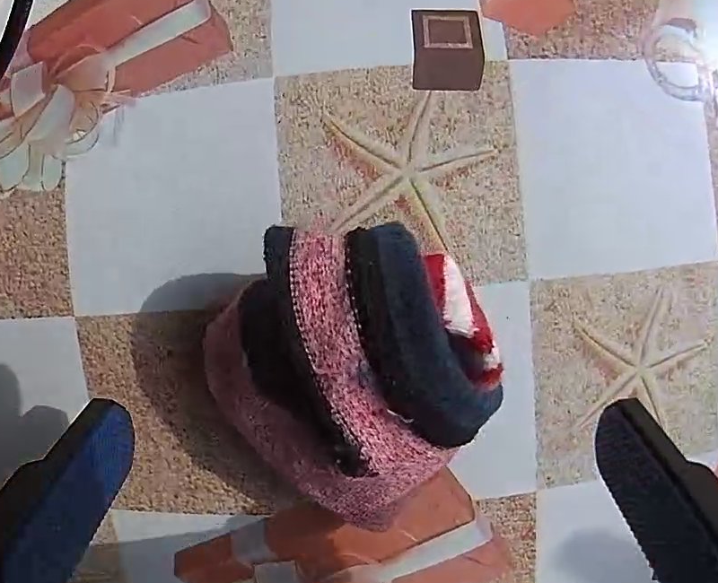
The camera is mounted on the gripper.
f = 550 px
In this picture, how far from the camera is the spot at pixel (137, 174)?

About 14.8 cm

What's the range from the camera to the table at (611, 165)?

About 14.5 cm

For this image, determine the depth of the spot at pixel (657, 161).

About 14.4 cm

